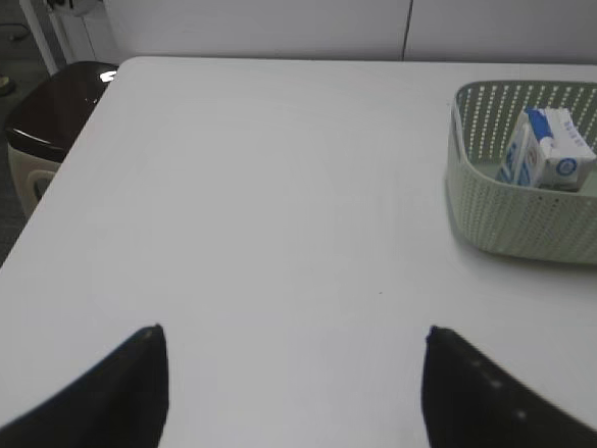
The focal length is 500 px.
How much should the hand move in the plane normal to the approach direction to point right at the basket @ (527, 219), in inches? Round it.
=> 7 in right; 2 in down
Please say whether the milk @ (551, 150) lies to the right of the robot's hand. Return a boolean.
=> true
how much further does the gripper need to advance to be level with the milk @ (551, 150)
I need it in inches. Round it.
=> 11 in
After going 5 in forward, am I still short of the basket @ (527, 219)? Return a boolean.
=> true
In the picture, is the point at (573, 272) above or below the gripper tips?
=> above
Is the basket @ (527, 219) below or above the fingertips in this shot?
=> above
